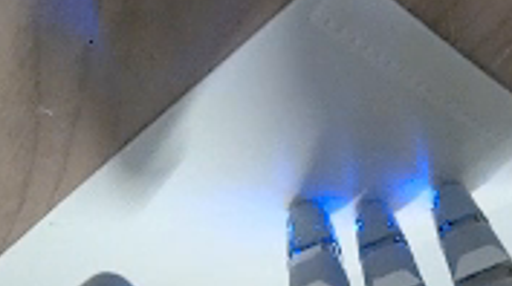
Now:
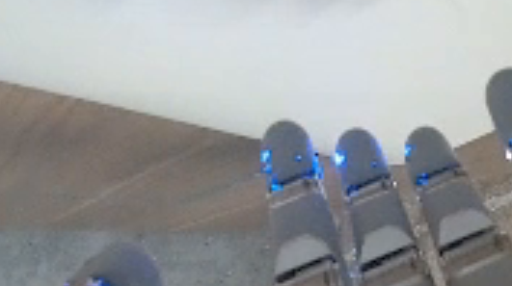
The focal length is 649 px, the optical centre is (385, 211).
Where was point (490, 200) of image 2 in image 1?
out of view
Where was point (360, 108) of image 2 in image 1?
out of view
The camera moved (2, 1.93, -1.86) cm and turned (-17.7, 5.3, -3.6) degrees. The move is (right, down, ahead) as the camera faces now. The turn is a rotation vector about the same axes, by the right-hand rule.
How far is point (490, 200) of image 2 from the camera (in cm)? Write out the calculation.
Match in image 1: out of view, so can't triangulate
Depth by eye ≈ 72.1 cm
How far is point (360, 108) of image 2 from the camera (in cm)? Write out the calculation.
Match in image 1: out of view, so can't triangulate
Depth by eye ≈ 41.6 cm
